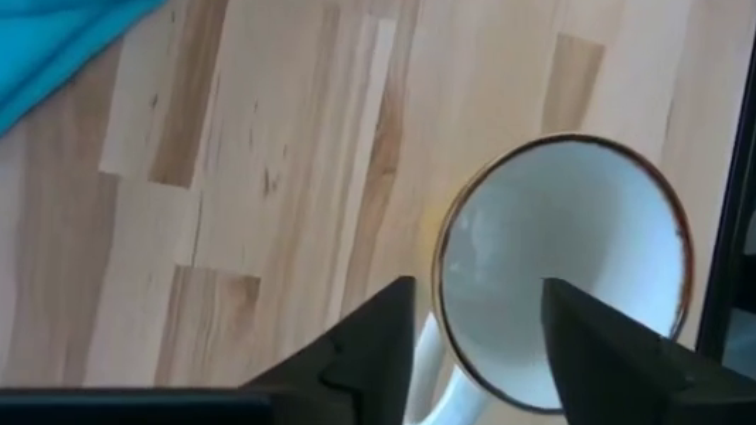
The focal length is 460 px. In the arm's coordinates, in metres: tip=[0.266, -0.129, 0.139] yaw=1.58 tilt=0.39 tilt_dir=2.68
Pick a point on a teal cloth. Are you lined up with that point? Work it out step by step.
Teal cloth: pixel (65, 4)
Where the gripper would land: (418, 257)
Error right in the image ≈ -0.154 m
Error up in the image ≈ 0.111 m
Image right, in the arm's axes = (cos(yaw), sin(yaw)) = (cos(1.58), sin(1.58)) = (-0.009, 1.000)
Image up, in the arm's axes = (-sin(yaw), cos(yaw)) = (-1.000, -0.009)
Move = error right × image right + error up × image up = -0.154 × (-0.009, 1.000) + 0.111 × (-1.000, -0.009) = (-0.110, -0.155) m
Target = tip + move = (0.266, -0.129) + (-0.110, -0.155) = (0.156, -0.284) m
Distance to move = √((-0.110)² + (-0.155)²) = 0.190 m
Lined up (within 0.02 m)? 0.190 ≥ 0.02, so no
